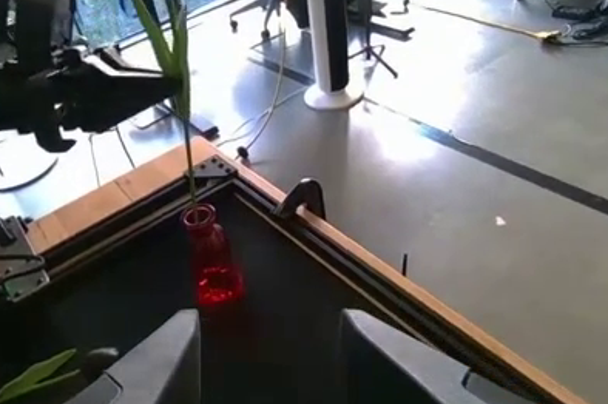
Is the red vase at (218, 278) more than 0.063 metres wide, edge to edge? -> no
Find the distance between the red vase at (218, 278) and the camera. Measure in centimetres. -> 56.3
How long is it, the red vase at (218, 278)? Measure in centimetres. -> 11.6
